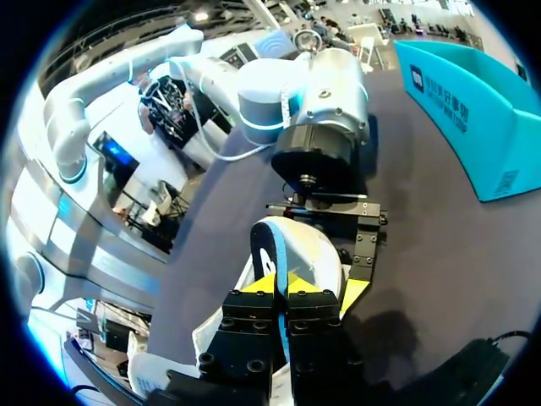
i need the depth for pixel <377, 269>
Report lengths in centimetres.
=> 17.0 centimetres
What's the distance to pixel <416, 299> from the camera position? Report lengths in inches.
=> 5.0 inches
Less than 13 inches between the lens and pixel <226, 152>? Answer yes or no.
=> no
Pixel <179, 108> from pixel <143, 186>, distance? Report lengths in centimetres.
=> 170.4 centimetres
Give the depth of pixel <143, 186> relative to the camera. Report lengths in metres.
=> 2.119 metres
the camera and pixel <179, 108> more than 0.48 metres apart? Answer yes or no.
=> yes
